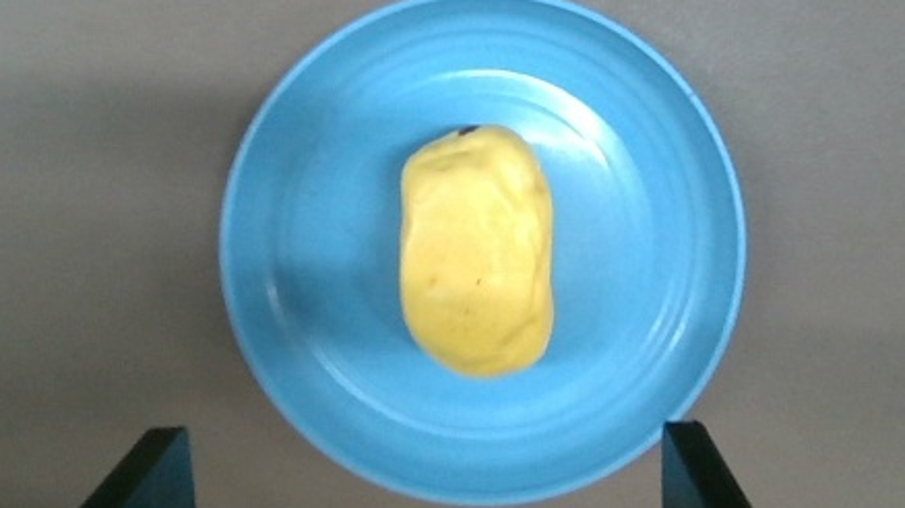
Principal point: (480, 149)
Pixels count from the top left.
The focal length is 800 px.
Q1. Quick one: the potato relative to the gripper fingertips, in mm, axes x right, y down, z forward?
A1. (10, -42, 110)

